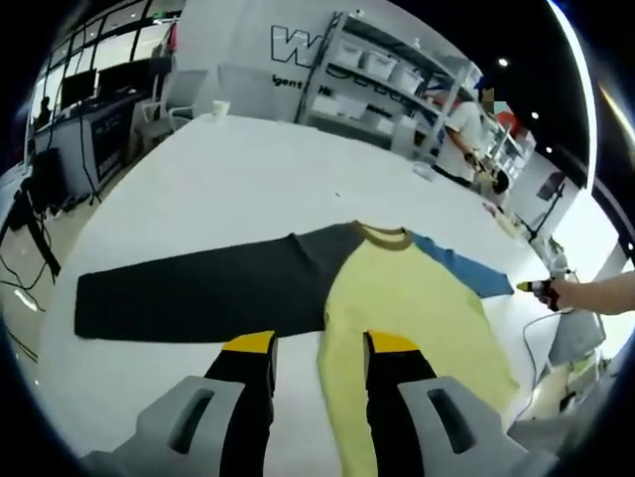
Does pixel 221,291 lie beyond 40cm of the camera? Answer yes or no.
No.

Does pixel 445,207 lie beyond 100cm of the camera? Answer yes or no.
No.

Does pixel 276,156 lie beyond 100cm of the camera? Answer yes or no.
No.

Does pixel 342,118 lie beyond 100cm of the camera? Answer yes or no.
Yes.

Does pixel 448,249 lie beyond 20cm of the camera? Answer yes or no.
Yes.

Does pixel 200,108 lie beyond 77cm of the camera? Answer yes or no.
Yes.

